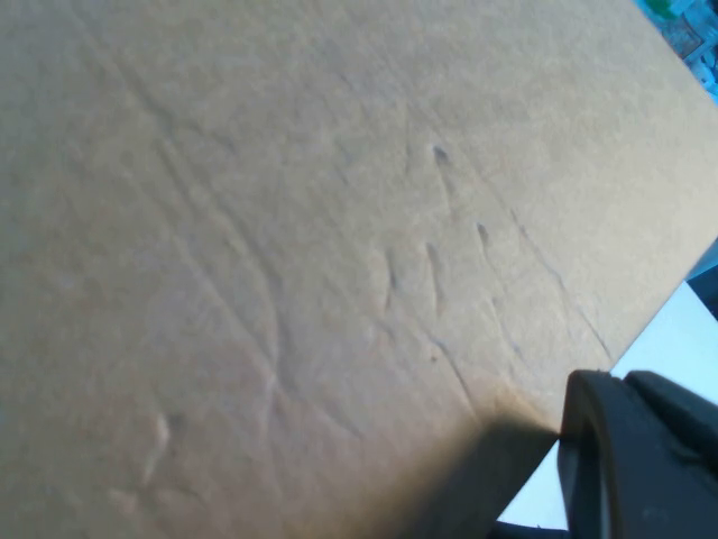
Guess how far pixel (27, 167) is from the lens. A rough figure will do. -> 11 cm
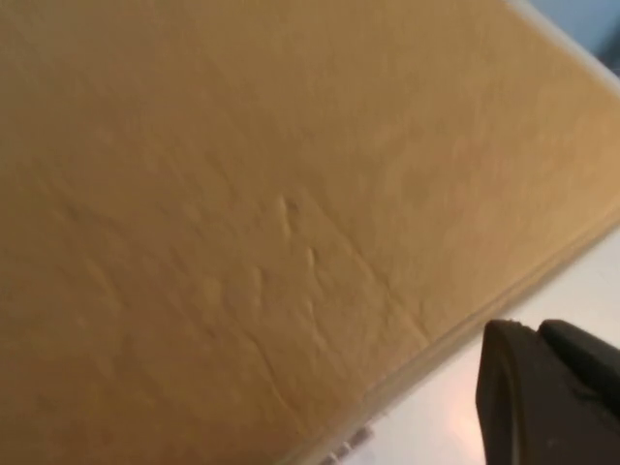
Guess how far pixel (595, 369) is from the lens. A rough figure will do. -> 9 cm
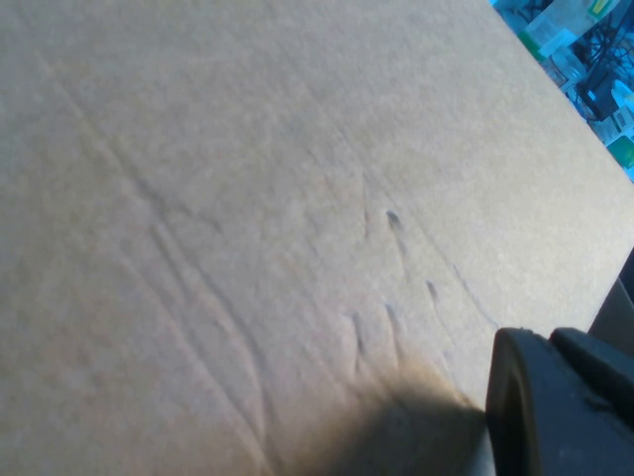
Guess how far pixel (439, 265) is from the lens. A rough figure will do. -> 17 cm
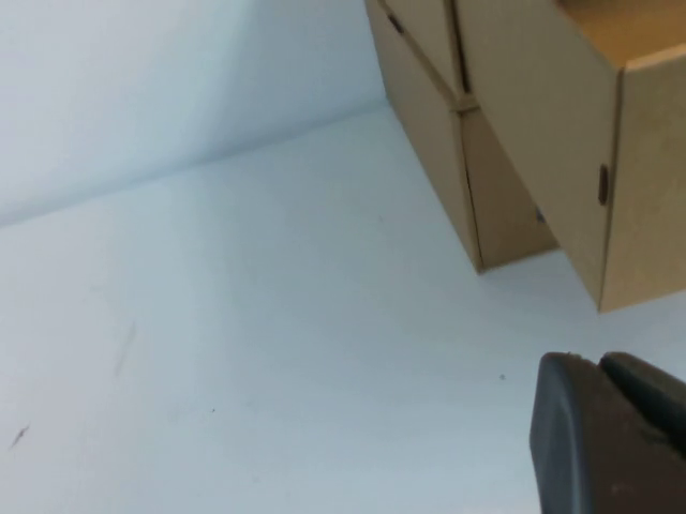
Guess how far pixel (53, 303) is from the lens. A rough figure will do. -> 51 cm
